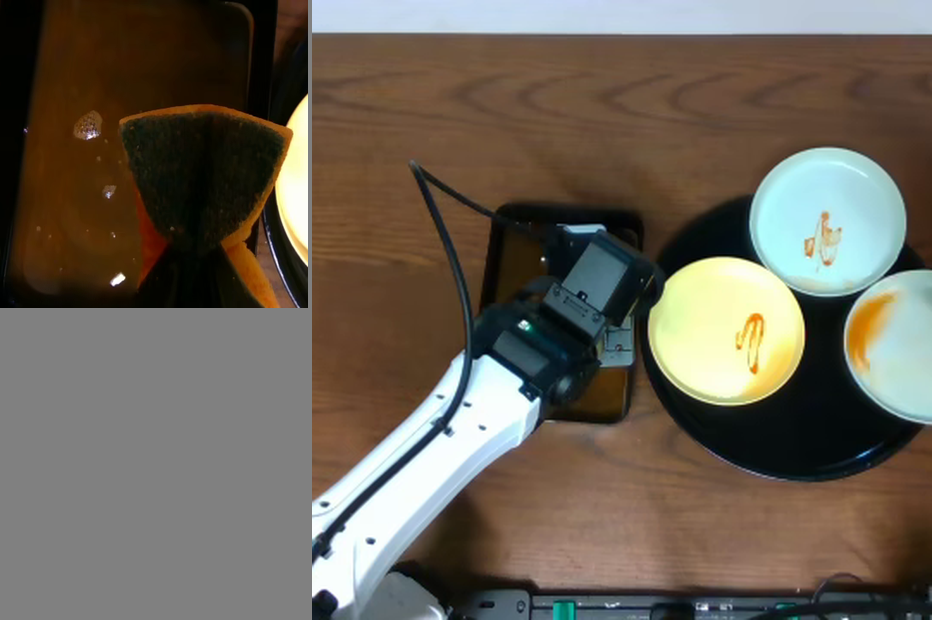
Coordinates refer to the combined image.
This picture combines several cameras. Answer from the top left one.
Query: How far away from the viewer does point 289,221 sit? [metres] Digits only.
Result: 0.198
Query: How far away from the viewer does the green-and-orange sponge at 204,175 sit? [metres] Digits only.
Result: 0.079
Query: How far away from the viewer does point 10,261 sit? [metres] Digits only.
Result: 0.229
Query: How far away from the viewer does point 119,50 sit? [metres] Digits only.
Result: 0.229
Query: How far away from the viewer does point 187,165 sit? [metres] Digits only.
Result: 0.080
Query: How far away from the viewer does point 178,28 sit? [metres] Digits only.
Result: 0.225
